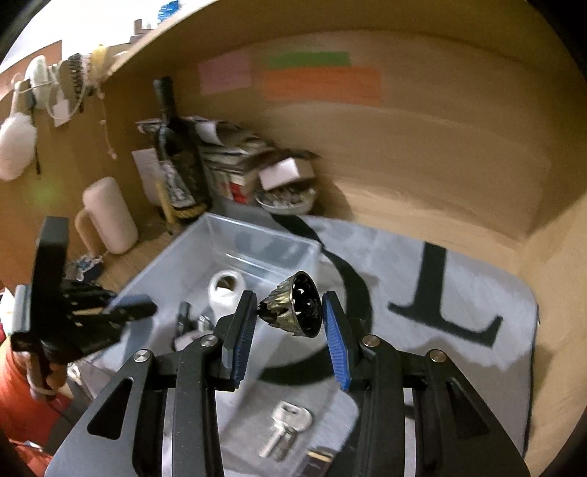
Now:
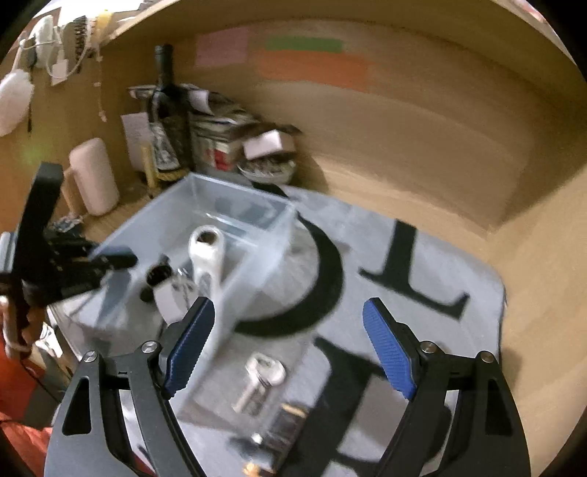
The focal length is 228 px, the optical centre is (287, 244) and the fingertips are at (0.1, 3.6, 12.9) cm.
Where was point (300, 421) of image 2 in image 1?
[325, 466]
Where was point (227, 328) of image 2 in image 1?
[253, 377]
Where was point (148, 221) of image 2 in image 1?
[167, 265]
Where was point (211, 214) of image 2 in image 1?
[231, 254]
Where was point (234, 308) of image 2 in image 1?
[260, 355]
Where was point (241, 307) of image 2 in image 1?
[267, 354]
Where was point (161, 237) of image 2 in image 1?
[183, 278]
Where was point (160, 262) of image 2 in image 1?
[181, 309]
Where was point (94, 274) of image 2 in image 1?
[113, 329]
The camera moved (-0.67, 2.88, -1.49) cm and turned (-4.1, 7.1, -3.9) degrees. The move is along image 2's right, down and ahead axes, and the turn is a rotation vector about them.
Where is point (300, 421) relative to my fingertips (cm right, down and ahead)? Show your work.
Match in image 1: (325, 466)
Lens distortion: too large to triangulate
Depth by eye ≈ 14.8 cm
Right of the camera ≈ 1.1 cm
Down from the camera ≈ 14.9 cm
From the fingertips = (right, down, depth) - fingertips = (1.1, 14.9, 14.8) - (0.1, 3.6, 12.9) = (1.0, 11.3, 1.9) cm
Would the fingertips close on that exact spot? no
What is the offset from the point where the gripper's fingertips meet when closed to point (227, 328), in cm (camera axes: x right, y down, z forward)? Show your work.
Match in image 1: (253, 377)
Lens distortion: too large to triangulate
Depth by eye ≈ 20.8 cm
Right of the camera ≈ -5.9 cm
Down from the camera ≈ 8.4 cm
From the fingertips = (right, down, depth) - fingertips = (-5.9, 8.4, 20.8) - (0.1, 3.6, 12.9) = (-6.0, 4.8, 7.9) cm
Would the fingertips close on that exact spot? no
